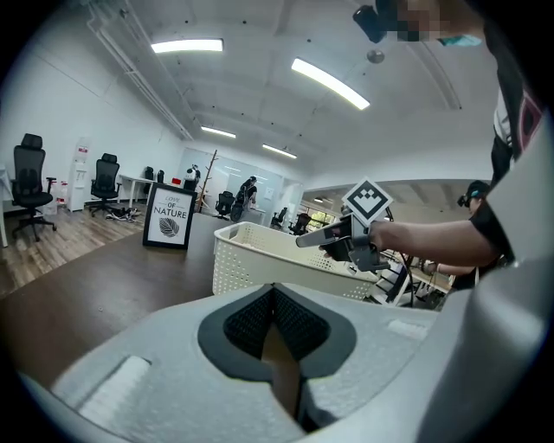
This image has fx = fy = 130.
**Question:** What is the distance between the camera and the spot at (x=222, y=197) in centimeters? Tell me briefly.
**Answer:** Somewhere near 384 cm.

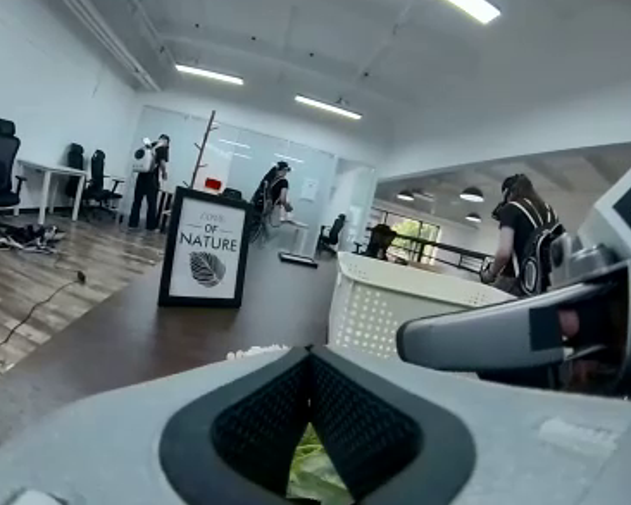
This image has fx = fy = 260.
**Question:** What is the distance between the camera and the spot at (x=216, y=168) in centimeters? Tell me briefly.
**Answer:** Somewhere near 470 cm.

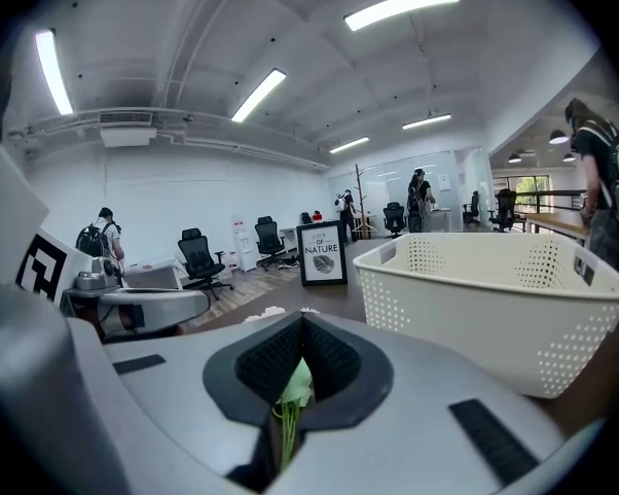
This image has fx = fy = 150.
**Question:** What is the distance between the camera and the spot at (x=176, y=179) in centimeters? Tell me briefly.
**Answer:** Somewhere near 237 cm.

